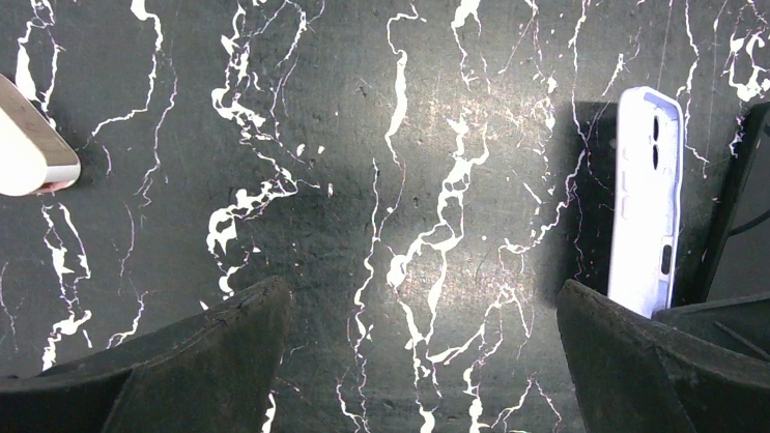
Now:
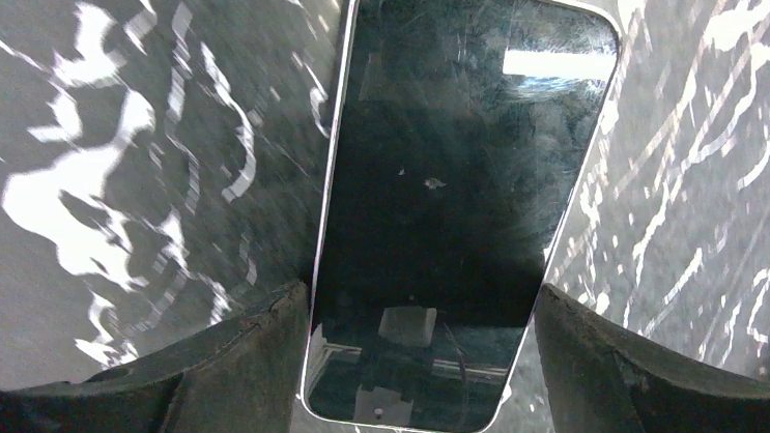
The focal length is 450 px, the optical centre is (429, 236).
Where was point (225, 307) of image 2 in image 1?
[304, 29]
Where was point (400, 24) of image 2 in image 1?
out of view
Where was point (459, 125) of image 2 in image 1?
out of view
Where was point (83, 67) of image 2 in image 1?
out of view
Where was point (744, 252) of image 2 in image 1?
[659, 62]
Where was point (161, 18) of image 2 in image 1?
out of view
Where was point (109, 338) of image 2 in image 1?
[237, 38]
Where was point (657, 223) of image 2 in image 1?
[581, 21]
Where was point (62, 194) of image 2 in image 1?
out of view
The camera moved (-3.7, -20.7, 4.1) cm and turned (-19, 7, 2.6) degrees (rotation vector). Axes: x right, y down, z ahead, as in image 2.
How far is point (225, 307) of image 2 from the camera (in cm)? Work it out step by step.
In image 1: (304, 29)
Lens distortion: small
With the camera's turn undone = (304, 29) rotated by (19, -7, -2.6) degrees = (183, -203)
Disparity in y = -203 − 307 = -510 px
Pixels from centre = -203 − 236 = -439 px
Depth = (focal length × move down − pixels from centre × move ahead) / disparity = (450 × (-20.7) − (-439) × 4.1) / (-510) = (-9315 − (-1799.9)) / (-510) = -7515.1 / (-510) = 14.7 cm
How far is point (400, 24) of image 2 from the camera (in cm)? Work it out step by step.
In image 1: out of view, so can't triangulate
Depth by eye ≈ 11.5 cm
